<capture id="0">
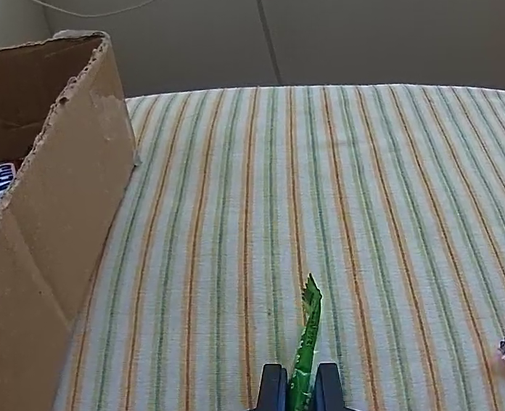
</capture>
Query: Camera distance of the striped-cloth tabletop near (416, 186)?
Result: Around 17.8cm.
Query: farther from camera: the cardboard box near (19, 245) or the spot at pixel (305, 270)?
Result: The spot at pixel (305, 270).
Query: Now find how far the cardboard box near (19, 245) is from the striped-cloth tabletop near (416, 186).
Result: Around 14.9cm.
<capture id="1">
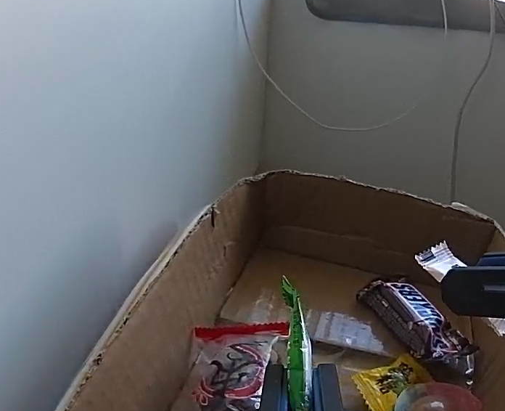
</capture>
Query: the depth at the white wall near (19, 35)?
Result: Around 16.9cm.
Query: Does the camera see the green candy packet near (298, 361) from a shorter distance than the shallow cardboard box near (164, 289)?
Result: Yep.
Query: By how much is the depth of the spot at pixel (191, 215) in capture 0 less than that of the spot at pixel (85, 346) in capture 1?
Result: 8.8cm.
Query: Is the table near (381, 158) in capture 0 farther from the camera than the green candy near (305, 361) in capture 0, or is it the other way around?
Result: The table.
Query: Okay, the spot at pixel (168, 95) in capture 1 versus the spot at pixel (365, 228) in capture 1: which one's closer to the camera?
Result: The spot at pixel (365, 228) in capture 1.
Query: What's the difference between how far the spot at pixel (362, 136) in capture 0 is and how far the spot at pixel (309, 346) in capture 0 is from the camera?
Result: Around 8.6cm.
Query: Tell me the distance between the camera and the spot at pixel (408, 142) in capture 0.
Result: Around 20.0cm.
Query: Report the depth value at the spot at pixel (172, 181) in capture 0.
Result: Around 19.2cm.
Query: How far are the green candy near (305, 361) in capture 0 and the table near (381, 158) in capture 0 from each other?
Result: Around 10.9cm.
